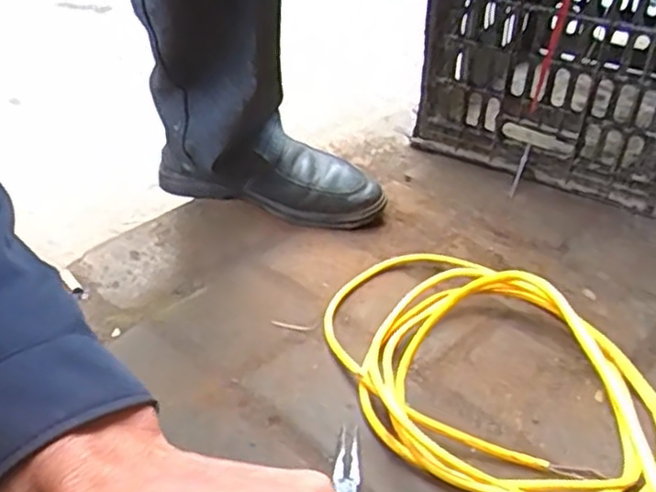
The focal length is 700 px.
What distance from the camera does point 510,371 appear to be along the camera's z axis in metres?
0.619

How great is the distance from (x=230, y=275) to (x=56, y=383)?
502mm

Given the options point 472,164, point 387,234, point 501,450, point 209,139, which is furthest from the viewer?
point 472,164

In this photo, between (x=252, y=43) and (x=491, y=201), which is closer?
(x=252, y=43)

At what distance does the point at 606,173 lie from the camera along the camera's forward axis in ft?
2.732

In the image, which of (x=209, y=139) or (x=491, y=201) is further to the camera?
(x=491, y=201)

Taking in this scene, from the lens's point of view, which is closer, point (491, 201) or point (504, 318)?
point (504, 318)

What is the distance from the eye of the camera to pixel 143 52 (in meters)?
1.969

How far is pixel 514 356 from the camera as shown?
0.632 m

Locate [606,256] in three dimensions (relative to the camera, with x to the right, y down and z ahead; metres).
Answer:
(0.302, 0.011, 0.750)

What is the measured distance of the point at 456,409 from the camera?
58.9 cm

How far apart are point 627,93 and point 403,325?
644 mm

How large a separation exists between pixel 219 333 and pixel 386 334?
6.08 inches

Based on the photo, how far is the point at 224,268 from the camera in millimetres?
736

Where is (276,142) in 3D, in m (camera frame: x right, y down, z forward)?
(-0.060, -0.120, 0.808)

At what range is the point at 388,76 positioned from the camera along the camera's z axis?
108.2cm

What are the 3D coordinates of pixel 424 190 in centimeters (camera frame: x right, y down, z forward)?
(12.0, -7.0, 86.6)

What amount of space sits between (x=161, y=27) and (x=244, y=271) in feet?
0.865

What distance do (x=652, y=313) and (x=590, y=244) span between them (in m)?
0.114

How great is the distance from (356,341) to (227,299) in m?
0.140

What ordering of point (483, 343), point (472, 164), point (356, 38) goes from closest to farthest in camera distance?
1. point (483, 343)
2. point (472, 164)
3. point (356, 38)

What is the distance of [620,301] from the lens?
699mm

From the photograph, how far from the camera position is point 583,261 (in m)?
0.751
